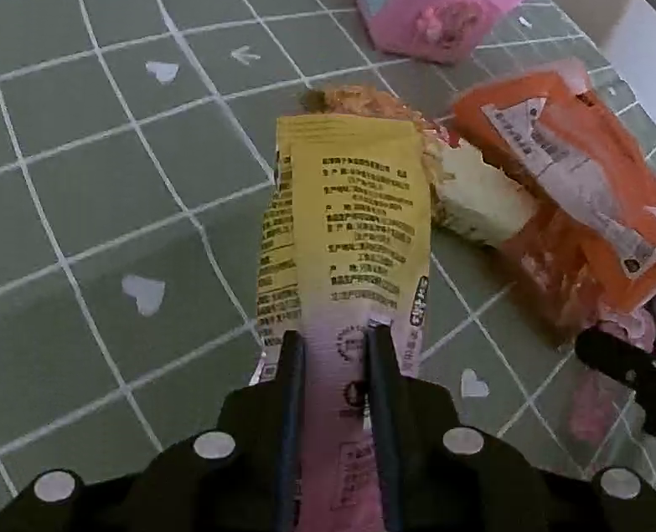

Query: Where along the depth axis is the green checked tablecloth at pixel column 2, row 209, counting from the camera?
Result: 156 mm
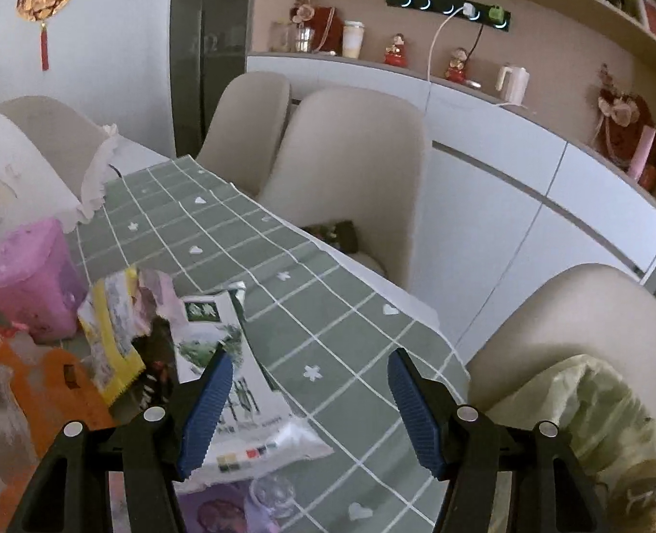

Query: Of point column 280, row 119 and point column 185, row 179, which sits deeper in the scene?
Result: point column 280, row 119
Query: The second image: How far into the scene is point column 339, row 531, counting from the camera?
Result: 128 mm
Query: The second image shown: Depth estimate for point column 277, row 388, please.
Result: 201 mm
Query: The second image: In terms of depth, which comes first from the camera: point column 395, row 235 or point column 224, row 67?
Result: point column 395, row 235
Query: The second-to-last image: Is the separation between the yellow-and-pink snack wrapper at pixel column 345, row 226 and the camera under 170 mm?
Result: yes
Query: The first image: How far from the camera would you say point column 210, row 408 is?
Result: 161 mm
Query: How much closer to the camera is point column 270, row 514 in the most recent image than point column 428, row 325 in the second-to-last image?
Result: 108 mm
